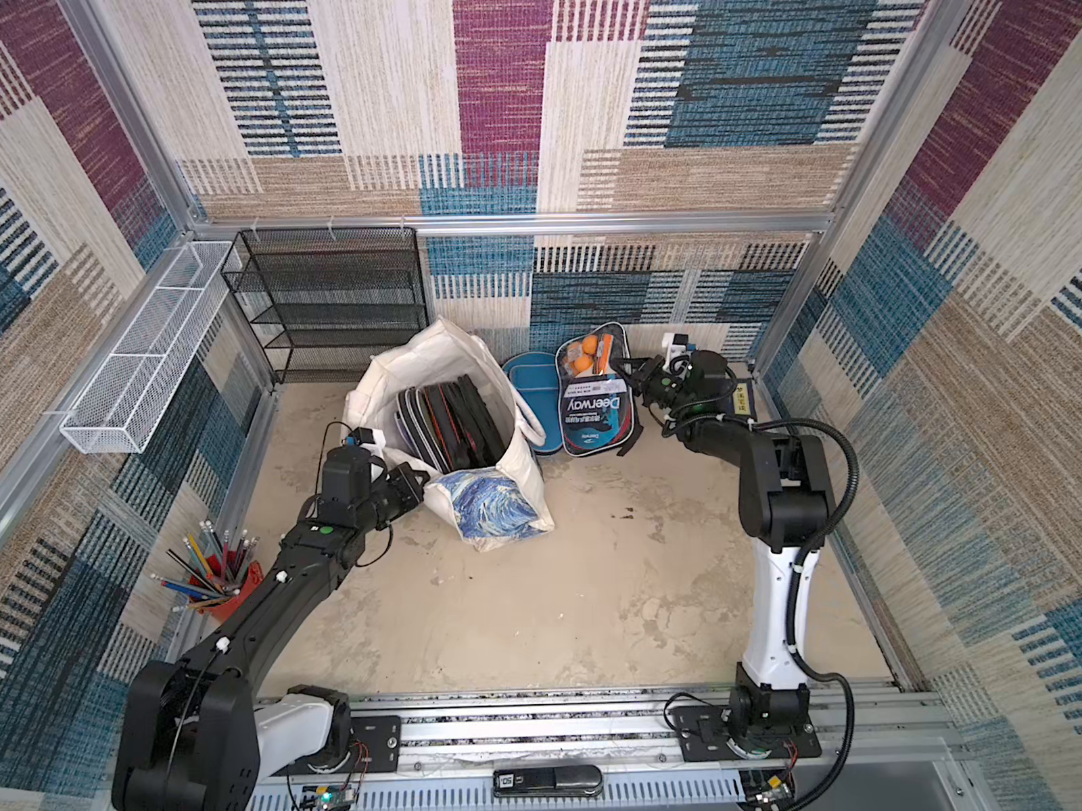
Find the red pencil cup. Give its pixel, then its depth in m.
(216, 576), 0.819 m
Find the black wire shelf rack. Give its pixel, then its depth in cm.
(314, 299), 111.0 cm
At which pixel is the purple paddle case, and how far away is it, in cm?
(412, 422), 89.1 cm
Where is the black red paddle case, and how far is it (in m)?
(454, 425), 0.917 m
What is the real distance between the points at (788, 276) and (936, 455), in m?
0.48
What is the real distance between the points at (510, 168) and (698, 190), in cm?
34.4
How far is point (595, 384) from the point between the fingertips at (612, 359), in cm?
6.0
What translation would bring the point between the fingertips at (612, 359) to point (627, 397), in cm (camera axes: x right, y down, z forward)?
1.8, 7.8, -5.0
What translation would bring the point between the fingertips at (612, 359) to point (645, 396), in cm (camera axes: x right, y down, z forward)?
5.1, 7.5, -5.2
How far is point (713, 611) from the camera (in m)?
0.87
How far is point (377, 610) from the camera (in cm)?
88.0
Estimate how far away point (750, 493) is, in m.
0.64
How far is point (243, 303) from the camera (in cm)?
110.3
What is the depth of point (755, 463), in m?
0.63
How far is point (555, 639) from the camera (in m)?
0.85
